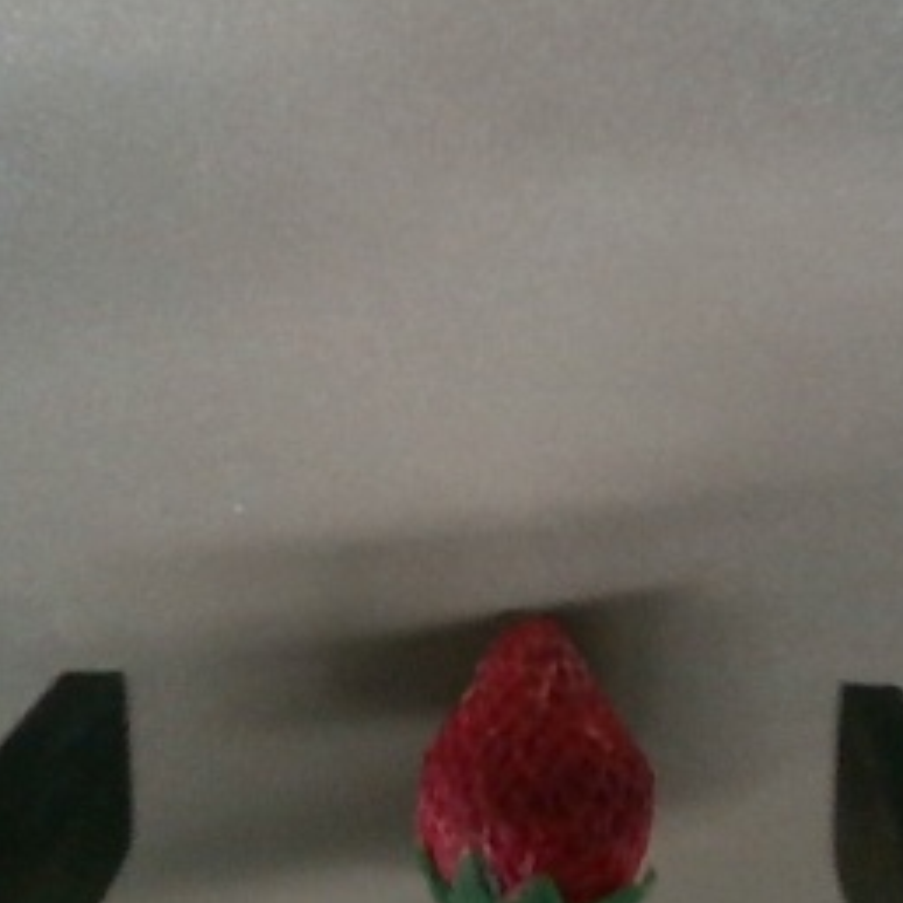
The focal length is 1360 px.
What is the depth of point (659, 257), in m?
0.172
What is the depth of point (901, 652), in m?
0.186
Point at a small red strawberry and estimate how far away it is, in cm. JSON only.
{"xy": [540, 782], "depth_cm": 16.1}
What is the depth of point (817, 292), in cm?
17.5
